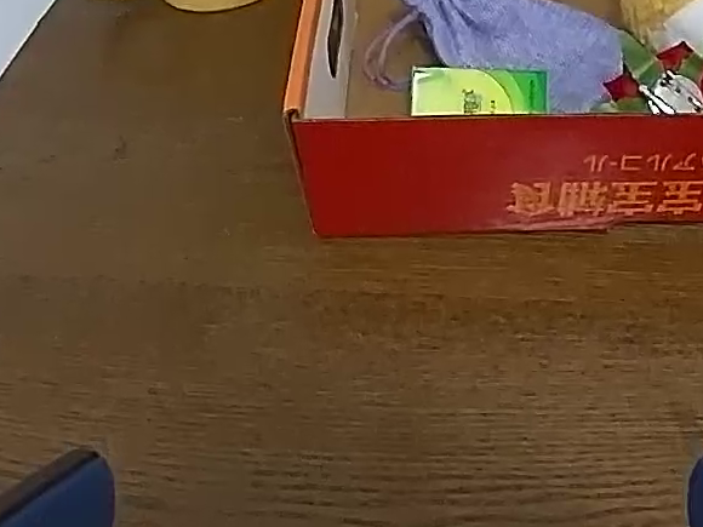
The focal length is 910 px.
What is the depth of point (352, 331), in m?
0.37
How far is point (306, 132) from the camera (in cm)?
35.7
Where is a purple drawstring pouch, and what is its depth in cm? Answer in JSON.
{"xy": [474, 21], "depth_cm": 47.8}
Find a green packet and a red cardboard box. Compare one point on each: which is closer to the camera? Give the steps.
Green packet: at (441, 91), depth ≈ 43.0 cm
Red cardboard box: at (381, 169), depth ≈ 37.1 cm
Depths: 37.1 < 43.0
Closer to the camera: red cardboard box
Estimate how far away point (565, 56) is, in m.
0.47
